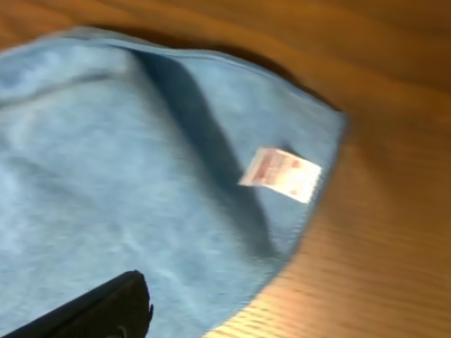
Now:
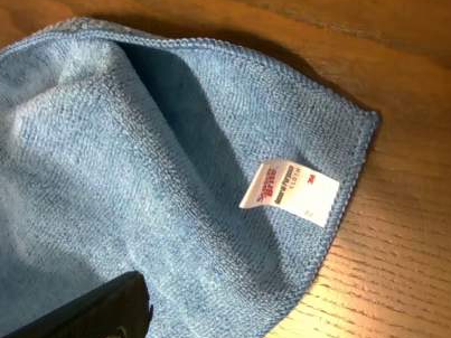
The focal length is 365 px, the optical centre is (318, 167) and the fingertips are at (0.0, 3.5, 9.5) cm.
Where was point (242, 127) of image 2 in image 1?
[238, 123]
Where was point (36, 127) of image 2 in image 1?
[46, 120]
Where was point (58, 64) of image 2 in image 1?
[66, 66]
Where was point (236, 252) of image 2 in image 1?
[236, 223]
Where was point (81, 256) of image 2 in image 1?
[73, 243]
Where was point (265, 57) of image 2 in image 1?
[261, 68]
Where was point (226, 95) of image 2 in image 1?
[224, 97]
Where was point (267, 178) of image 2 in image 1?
[261, 162]
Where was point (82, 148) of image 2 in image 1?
[93, 139]
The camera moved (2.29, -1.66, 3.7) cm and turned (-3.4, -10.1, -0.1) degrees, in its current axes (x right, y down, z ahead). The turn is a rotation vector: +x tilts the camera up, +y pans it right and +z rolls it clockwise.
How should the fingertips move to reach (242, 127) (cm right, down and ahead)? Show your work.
In image 1: (238, 123)
Lens distortion: small
With the camera's turn undone = (238, 123) rotated by (3.4, 10.1, 0.1) degrees = (303, 102)
Disparity in x = 303 − 242 = 61 px
Pixels from centre = 303 − 318 = -15 px
Depth = (focal length × move right − pixels from centre × move ahead) / disparity = (365 × 2.29 − (-15) × 3.7) / 61 = (835.85 − (-55.5)) / 61 = 891.35 / 61 = 14.6 cm
Right of the camera = (x − centre x) × depth / focal length = (242 − 318) × 14.6 / 365 = -3.0 cm
Down from the camera = (y − centre y) × depth / focal length = (127 − 167) × 14.6 / 365 = -1.6 cm
From the fingertips = (right, down, depth) − fingertips = (-3.0, -1.6, 14.6) − (0.0, 3.5, 9.5) = (-3.0, -5.1, 5.1) cm
If I closed now, would that point be between the fingertips? no
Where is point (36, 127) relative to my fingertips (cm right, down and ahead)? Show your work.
In image 1: (46, 120)
Lens distortion: small
With the camera's turn undone = (46, 120) rotated by (3.4, 10.1, 0.1) degrees = (134, 103)
Disparity in x = 134 − 36 = 98 px
Pixels from centre = 134 − 318 = -184 px
Depth = (focal length × move right − pixels from centre × move ahead) / disparity = (365 × 2.29 − (-184) × 3.7) / 98 = (835.85 − (-680.8)) / 98 = 1516.65 / 98 = 15.5 cm
Right of the camera ≈ -12.2 cm
Down from the camera ≈ -1.8 cm
From the fingertips = (right, down, depth) − fingertips = (-12.2, -1.8, 15.5) − (0.0, 3.5, 9.5) = (-12.2, -5.3, 6.0) cm
If I closed now, would that point be between the fingertips? no
